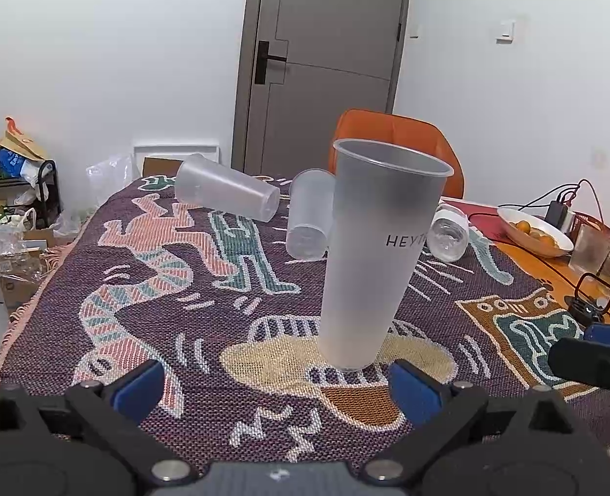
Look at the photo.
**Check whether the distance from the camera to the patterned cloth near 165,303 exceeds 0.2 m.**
yes

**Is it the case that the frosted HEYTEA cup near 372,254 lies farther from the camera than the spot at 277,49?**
no

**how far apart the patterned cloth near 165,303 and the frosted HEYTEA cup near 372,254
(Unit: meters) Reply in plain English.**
~0.21 m

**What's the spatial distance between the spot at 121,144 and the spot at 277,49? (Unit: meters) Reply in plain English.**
0.93 m

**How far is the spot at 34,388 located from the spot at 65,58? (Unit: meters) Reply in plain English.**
Approximately 1.84 m.

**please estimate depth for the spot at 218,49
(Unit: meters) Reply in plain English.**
Roughly 1.57 m.

